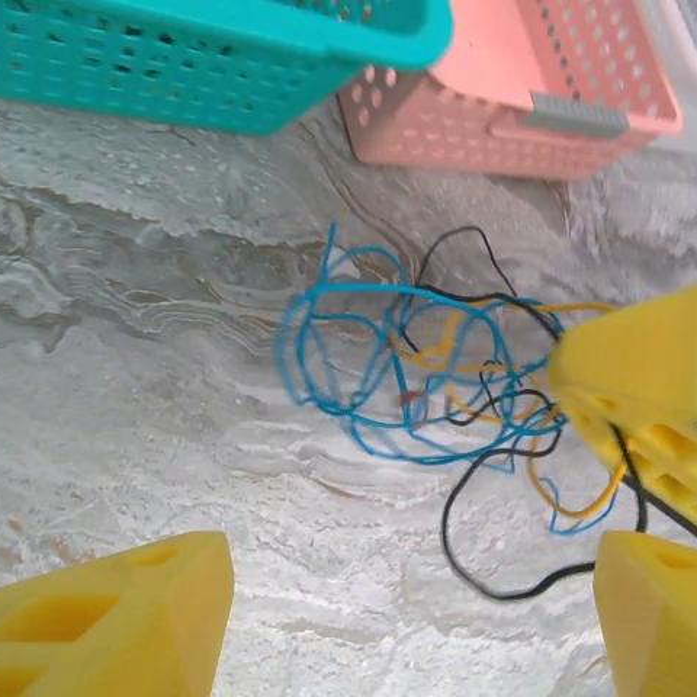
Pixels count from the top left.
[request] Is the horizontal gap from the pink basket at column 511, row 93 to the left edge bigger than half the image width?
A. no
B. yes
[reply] B.
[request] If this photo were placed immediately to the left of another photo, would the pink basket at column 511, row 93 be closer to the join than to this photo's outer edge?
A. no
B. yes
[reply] B.
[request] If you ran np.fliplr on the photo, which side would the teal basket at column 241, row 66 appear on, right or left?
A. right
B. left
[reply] A.
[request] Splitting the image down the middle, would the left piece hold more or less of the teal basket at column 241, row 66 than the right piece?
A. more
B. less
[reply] A.
